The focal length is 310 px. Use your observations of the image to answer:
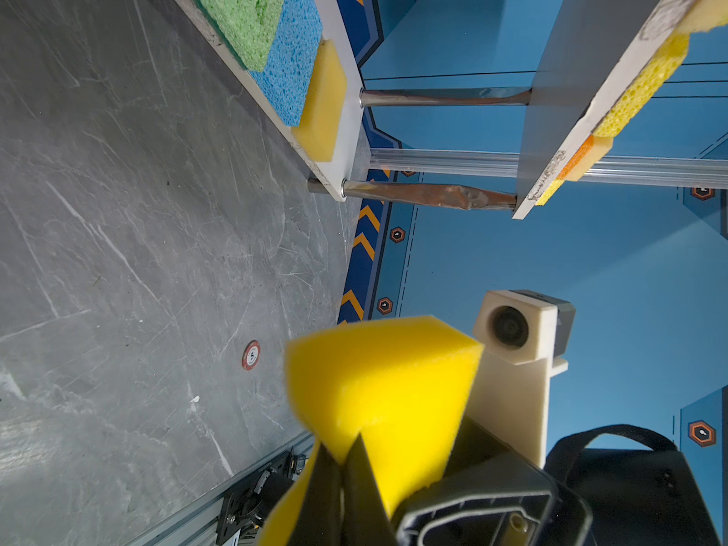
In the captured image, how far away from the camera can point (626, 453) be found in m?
0.205

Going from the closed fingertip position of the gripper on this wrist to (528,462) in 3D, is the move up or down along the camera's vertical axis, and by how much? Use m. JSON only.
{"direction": "down", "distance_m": 0.035}

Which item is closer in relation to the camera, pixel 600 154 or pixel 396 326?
pixel 396 326

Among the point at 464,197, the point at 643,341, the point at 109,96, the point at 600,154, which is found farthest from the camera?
the point at 643,341

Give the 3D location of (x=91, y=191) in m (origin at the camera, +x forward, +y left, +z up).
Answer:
(0.211, 0.202, 0.057)

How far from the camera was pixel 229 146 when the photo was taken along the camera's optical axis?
338mm

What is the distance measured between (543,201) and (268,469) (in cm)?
58.4

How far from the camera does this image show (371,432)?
0.081m

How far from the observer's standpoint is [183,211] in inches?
11.46

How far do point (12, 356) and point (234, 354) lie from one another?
0.235m

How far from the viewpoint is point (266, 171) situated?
0.414 metres

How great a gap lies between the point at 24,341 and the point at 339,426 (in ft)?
0.808

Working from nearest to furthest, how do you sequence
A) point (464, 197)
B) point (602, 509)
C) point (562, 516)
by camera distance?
1. point (562, 516)
2. point (602, 509)
3. point (464, 197)

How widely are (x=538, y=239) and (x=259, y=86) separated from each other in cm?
76.3

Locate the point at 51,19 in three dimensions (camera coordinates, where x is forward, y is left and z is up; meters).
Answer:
(0.175, 0.196, 0.149)

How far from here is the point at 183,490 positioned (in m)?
0.351

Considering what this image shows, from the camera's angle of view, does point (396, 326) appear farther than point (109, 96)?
No

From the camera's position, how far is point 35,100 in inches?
6.82

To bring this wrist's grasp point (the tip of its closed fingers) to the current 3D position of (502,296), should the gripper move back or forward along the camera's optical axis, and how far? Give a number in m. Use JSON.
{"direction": "forward", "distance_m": 0.081}

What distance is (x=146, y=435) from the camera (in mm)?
290

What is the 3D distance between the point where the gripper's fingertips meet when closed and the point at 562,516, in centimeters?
12.6

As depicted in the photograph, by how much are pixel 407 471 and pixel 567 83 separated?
343 mm

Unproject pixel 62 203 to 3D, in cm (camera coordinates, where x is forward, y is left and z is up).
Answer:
(19.5, 20.8, 4.5)

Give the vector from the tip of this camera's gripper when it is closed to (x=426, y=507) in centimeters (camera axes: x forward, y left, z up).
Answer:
(1.5, -2.9, -2.7)

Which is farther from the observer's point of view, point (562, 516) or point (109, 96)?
point (109, 96)

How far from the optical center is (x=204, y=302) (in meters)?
0.337

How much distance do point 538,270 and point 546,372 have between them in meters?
0.722
